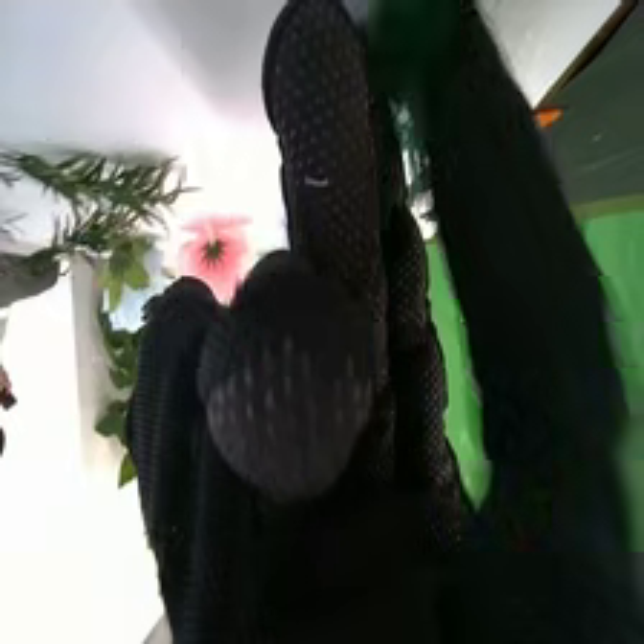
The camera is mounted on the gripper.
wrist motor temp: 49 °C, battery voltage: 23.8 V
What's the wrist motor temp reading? The wrist motor is at 49 °C.
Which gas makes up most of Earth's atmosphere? Nitrogen
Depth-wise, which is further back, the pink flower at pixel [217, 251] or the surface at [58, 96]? The pink flower at pixel [217, 251]
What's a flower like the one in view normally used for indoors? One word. Decoration
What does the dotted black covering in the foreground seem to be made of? It looks like a textured fabric or mesh.
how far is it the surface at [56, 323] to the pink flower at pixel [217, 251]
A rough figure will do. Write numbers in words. Ten feet
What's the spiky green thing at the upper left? It's a sprig of greenery with thin, needle-like leaves.
